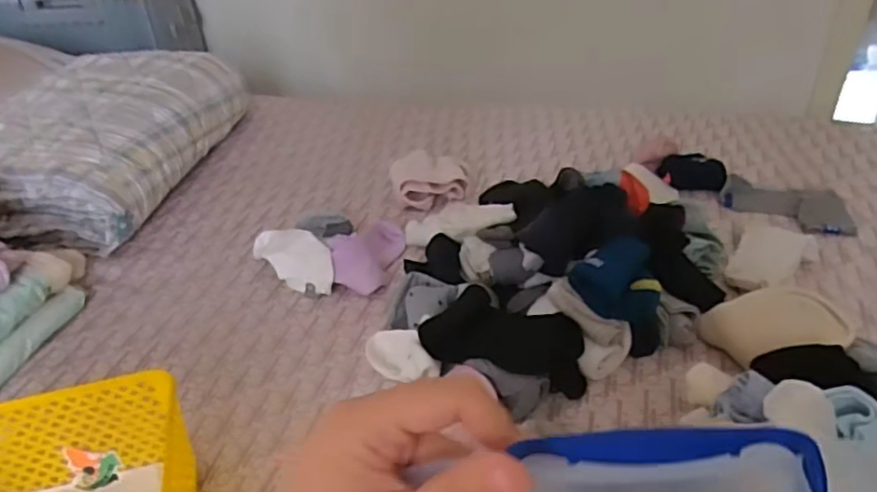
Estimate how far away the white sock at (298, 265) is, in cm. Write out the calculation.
Opposite edges: (261, 232), (331, 293)
Physical size ≈ 12.0 cm
Apparent size = √((331 − 261)² + (293 − 232)²) = 93 px
Focal length ≈ 640 px
Depth = focal length × physical size ÷ apparent size = 640 × 12.0 ÷ 93 = 82.6 cm
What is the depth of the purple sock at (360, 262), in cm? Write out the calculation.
Opposite edges: (333, 269), (406, 245)
Physical size ≈ 10.0 cm
Apparent size = √((406 − 333)² + (269 − 245)²) = 77 px
Depth = focal length × physical size ÷ apparent size = 640 × 10.0 ÷ 77 = 83.1 cm
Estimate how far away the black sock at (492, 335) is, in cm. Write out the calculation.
Opposite edges: (417, 330), (586, 378)
Physical size ≈ 18.2 cm
Apparent size = √((586 − 417)² + (378 − 330)²) = 176 px
Depth = focal length × physical size ÷ apparent size = 640 × 18.2 ÷ 176 = 66.2 cm
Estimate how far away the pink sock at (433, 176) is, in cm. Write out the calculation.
Opposite edges: (390, 179), (469, 179)
Physical size ≈ 12.0 cm
Apparent size = 469 − 390 = 79 px
Depth = focal length × physical size ÷ apparent size = 640 × 12.0 ÷ 79 = 97.2 cm
